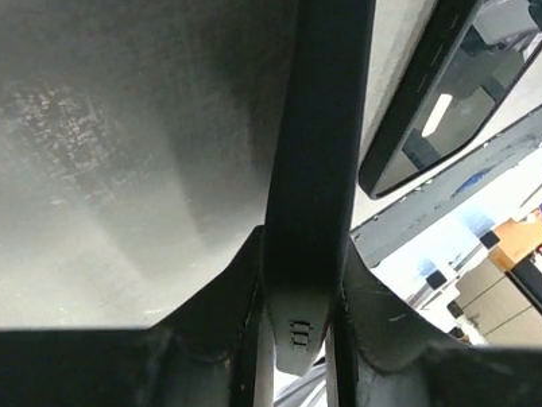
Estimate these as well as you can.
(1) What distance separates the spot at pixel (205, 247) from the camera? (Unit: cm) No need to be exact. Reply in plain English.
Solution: The z-distance from the camera to the spot at pixel (205, 247) is 20 cm.
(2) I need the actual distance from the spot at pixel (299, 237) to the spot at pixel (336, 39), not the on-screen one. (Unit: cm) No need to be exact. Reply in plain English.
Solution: The vector from the spot at pixel (299, 237) to the spot at pixel (336, 39) has a length of 3 cm.
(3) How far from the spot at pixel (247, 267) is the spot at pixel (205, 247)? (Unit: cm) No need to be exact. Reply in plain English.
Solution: The vector from the spot at pixel (205, 247) to the spot at pixel (247, 267) has a length of 10 cm.
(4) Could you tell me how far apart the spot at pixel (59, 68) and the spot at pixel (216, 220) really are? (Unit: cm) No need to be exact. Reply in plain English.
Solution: The real-world distance between the spot at pixel (59, 68) and the spot at pixel (216, 220) is approximately 10 cm.
